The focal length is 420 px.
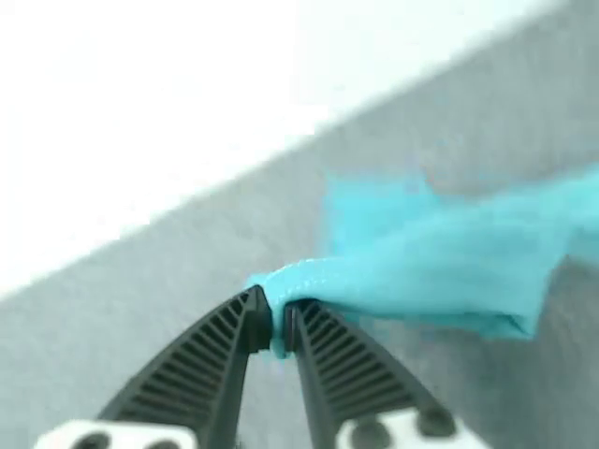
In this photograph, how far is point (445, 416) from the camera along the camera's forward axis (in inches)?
3.00

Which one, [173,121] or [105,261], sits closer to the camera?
[173,121]

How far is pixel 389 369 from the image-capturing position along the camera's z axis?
92mm

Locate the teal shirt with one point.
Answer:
(449, 270)

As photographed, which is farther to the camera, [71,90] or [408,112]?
[408,112]

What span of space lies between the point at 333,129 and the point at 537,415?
14.44 inches

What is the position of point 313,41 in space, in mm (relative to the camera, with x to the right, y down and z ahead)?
(16, -200, 459)

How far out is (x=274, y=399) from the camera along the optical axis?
0.388m

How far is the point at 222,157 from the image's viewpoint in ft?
1.727

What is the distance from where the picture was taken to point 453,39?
1.669 feet

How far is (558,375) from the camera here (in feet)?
1.067

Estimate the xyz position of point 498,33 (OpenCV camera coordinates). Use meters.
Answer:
(0.243, -0.234, 0.515)

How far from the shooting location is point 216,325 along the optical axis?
4.40 inches

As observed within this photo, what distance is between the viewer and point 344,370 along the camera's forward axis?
0.094 m

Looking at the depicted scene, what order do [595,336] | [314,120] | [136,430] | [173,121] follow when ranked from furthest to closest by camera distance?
[314,120]
[173,121]
[595,336]
[136,430]

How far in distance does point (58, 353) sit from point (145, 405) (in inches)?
19.77

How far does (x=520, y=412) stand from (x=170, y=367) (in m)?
0.321

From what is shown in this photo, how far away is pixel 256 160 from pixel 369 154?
0.145 metres
